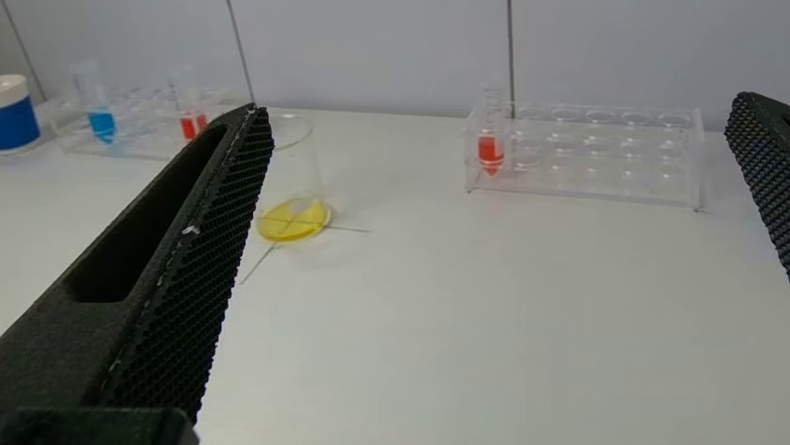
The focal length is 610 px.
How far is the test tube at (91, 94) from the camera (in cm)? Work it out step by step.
Real span ≈ 11.1 cm
Opposite edges: (81, 61), (108, 144)
Span in pixels = √((108 − 81)² + (144 − 61)²) = 87 px
Depth = focal length × real span / span in pixels = 610 × 11.1 / 87 = 77.8 cm
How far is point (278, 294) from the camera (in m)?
0.53
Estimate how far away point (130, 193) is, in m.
0.70
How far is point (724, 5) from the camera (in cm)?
67.4
